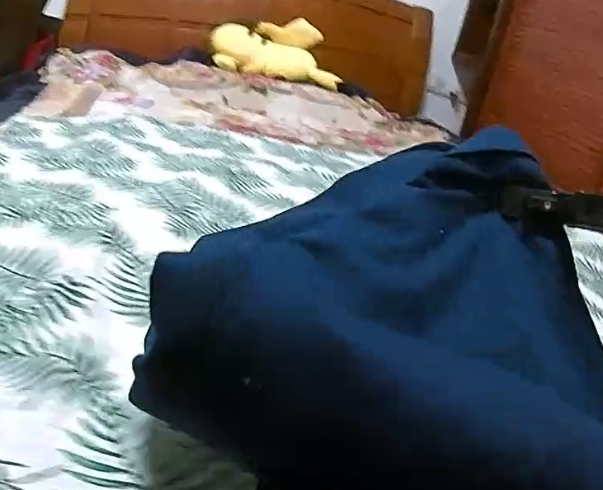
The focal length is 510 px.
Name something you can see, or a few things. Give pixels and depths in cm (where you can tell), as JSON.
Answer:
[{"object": "yellow plush toy", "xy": [272, 49], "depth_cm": 164.3}, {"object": "leaf-print bed", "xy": [16, 333], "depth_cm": 28.9}, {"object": "folded dark blue garment", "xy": [388, 350]}]

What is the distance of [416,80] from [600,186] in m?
0.99

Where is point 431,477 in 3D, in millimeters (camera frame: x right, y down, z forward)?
(30, 52, 105)

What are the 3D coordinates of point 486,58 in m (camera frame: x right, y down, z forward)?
(0.647, -0.703, 1.693)

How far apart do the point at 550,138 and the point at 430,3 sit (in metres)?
0.90

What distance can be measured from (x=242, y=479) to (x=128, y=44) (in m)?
1.74

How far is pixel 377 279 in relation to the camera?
18.9cm

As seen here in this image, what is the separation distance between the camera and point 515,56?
159.0 centimetres

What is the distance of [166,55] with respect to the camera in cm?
167.9

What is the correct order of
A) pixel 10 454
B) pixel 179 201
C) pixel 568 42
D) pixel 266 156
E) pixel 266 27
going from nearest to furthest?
pixel 10 454
pixel 179 201
pixel 266 156
pixel 568 42
pixel 266 27

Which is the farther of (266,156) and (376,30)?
(376,30)

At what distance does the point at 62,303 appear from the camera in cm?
33.1

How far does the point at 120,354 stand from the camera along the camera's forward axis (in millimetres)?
296

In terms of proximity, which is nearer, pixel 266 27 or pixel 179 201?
pixel 179 201

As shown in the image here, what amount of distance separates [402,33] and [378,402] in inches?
81.04

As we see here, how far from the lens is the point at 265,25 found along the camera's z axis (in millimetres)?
1682

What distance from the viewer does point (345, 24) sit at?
1.84 m

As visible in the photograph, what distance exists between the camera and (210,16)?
1.69 metres
